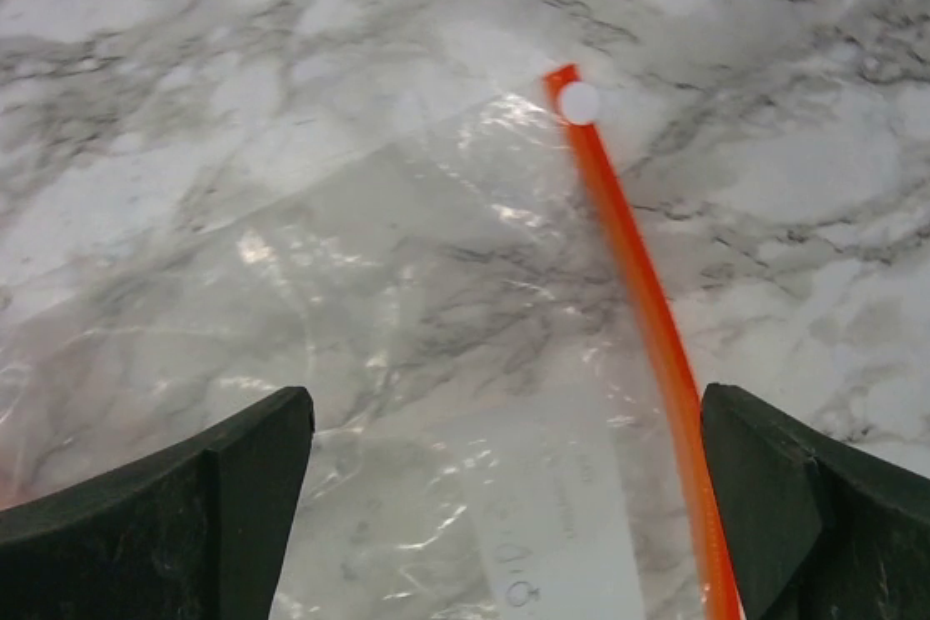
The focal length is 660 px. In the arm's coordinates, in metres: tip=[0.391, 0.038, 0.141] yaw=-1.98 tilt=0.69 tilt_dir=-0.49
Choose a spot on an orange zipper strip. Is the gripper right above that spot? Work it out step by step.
Orange zipper strip: pixel (672, 369)
Going straight down, the gripper lands at: (494, 304)
Offset right in the picture ≈ 0.076 m
Offset up in the picture ≈ -0.030 m
Picture right, in the arm's axes = (cos(yaw), sin(yaw)) = (cos(-1.98), sin(-1.98)) = (-0.398, -0.917)
Picture up, in the arm's axes = (-sin(yaw), cos(yaw)) = (0.917, -0.398)
Move = offset right · picture right + offset up · picture up = 0.076 · (-0.398, -0.917) + (-0.030) · (0.917, -0.398) = (-0.058, -0.058) m
New position = tip + move = (0.391, 0.038) + (-0.058, -0.058) = (0.333, -0.020) m
Distance to move = √((-0.058)² + (-0.058)²) = 0.082 m
Lined up (within 0.02 m)? 0.082 ≥ 0.02, so no
